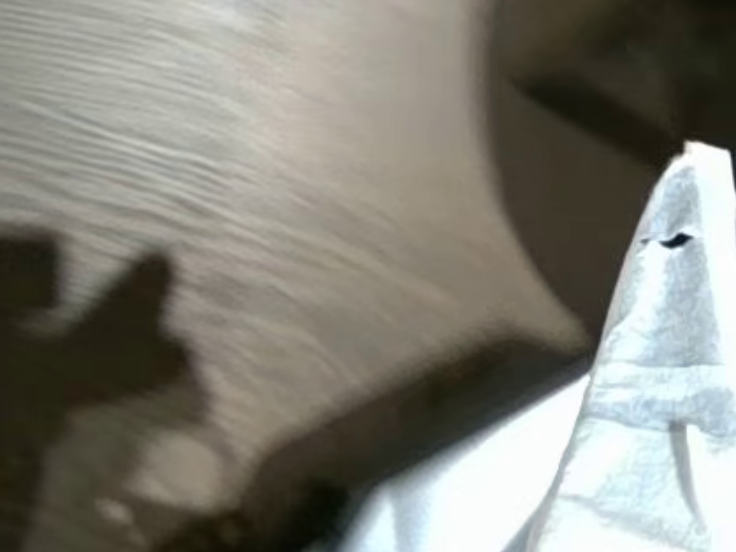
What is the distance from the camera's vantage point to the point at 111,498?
84.3cm

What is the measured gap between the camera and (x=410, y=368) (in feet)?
2.88

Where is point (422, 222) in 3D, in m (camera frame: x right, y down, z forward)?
(0.043, -0.039, 0.859)

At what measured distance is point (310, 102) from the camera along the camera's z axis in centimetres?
82.2

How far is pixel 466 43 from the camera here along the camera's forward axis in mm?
841

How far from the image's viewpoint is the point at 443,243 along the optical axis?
86.5cm

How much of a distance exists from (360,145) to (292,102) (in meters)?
0.06

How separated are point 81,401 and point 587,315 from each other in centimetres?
37.0

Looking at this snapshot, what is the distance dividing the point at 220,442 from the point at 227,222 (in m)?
0.16

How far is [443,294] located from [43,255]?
0.27 meters

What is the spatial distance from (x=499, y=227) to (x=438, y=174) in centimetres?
6.4

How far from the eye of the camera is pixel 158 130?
0.80 meters

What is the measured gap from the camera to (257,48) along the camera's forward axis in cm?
80.5

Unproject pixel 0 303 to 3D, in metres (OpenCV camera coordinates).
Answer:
(-0.226, 0.017, 0.800)

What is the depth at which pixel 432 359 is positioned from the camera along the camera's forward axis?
0.88m

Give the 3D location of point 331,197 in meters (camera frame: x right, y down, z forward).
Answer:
(-0.022, -0.055, 0.839)

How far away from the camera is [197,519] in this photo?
85.8 centimetres

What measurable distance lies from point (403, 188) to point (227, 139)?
0.13 m
